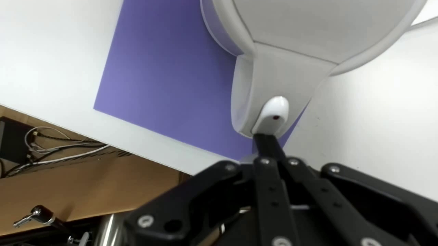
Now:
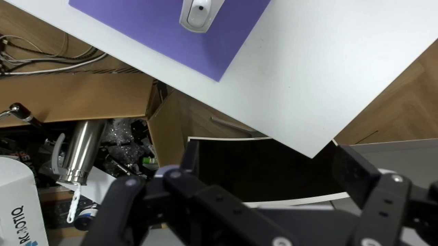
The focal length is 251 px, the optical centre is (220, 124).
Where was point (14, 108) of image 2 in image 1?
[35, 211]
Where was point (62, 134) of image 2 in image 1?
[86, 233]
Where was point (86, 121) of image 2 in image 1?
[111, 215]
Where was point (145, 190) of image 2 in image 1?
on the gripper
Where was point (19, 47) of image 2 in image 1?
[48, 136]
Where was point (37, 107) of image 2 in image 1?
[59, 204]
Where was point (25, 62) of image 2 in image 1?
[52, 151]
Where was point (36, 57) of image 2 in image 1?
[64, 144]
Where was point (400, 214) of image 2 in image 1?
on the gripper
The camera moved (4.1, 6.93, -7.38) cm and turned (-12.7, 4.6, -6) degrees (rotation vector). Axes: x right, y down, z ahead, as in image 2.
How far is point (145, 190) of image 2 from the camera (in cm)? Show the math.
Match in image 1: it moves with the camera, so can't triangulate
Depth ≈ 11.0 cm
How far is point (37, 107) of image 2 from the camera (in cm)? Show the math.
Match in image 1: (59, 204)
Lens distortion: small
Corrected for the turn = (59, 204) rotated by (12.7, -4.6, 6) degrees = (31, 130)
Parallax in y = 130 - 107 = 23 px
Pixels from centre = 130 - 124 = 6 px
Depth = (focal length · move down - pixels from centre · move ahead) / parallax = (251 · 6.93 - 6 · (-7.38)) / 23 = (1739.43 - (-44.28)) / 23 = 1783.71 / 23 = 77.6 cm
